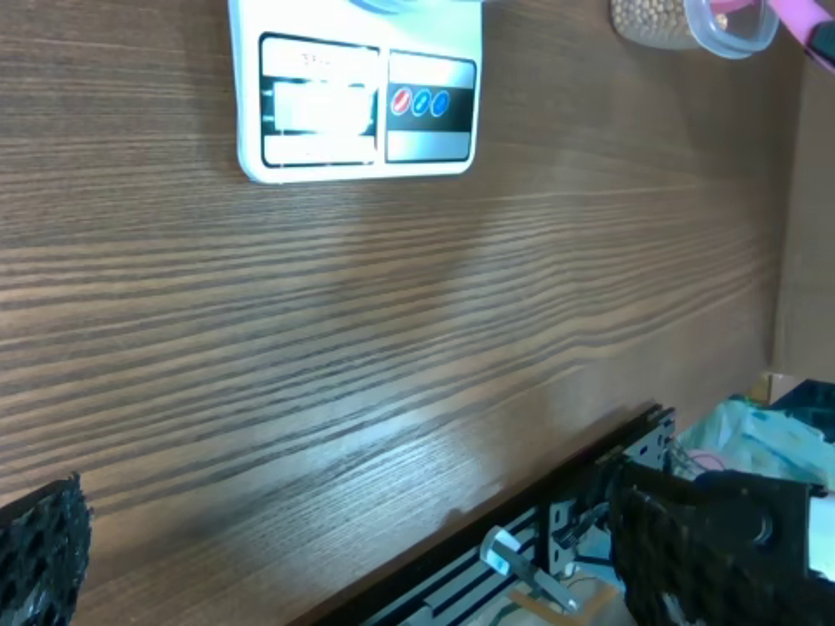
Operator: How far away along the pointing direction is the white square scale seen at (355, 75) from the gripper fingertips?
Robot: 0.219 meters
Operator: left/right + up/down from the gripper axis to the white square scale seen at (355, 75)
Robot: left 0.003 meters, up 0.056 meters
